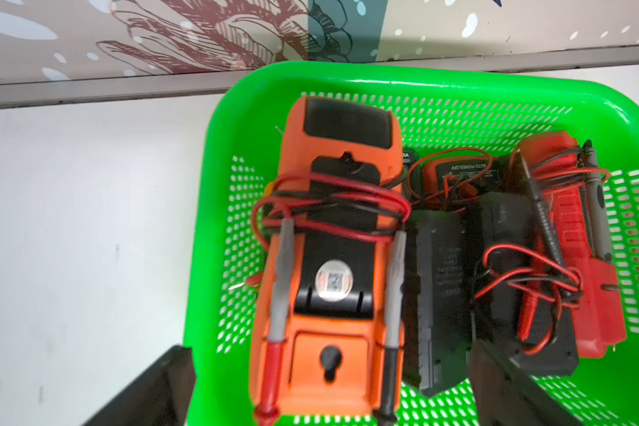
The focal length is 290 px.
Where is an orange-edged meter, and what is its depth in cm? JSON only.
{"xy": [327, 340], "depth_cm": 15.0}
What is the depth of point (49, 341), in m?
0.25
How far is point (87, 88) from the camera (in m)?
0.33
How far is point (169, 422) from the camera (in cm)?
8.3
